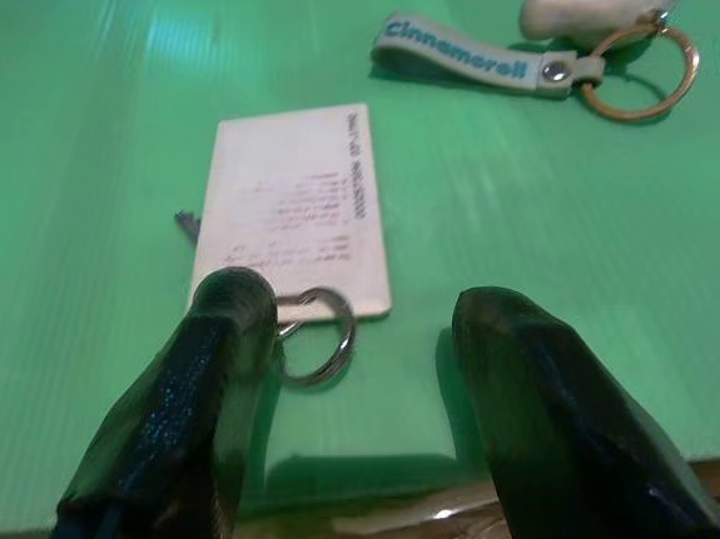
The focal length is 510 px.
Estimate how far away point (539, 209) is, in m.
0.148
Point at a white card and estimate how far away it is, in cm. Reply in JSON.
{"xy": [292, 209], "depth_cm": 15.4}
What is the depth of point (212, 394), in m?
0.066
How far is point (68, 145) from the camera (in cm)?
19.6
